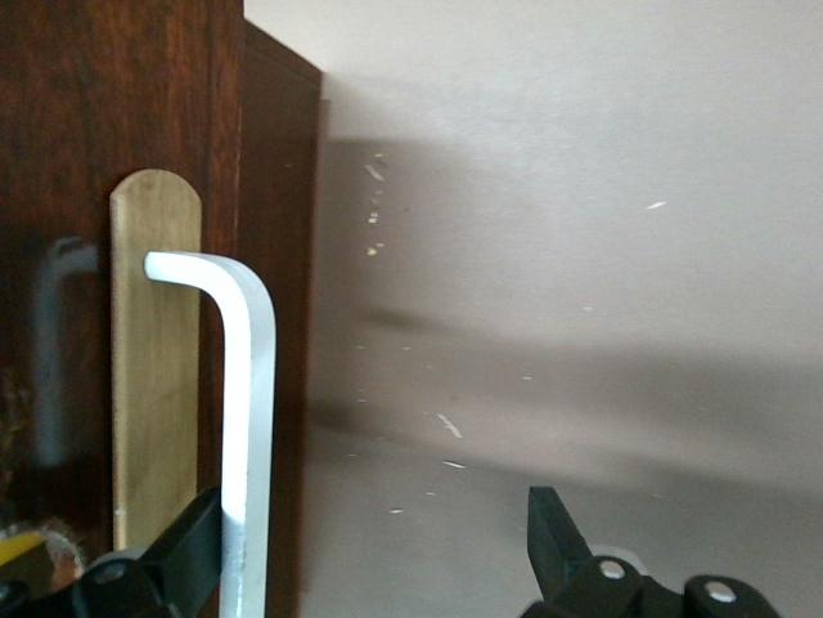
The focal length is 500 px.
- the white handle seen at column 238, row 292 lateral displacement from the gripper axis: left: 3.4 cm
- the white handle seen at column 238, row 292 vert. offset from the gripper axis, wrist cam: up: 7.1 cm
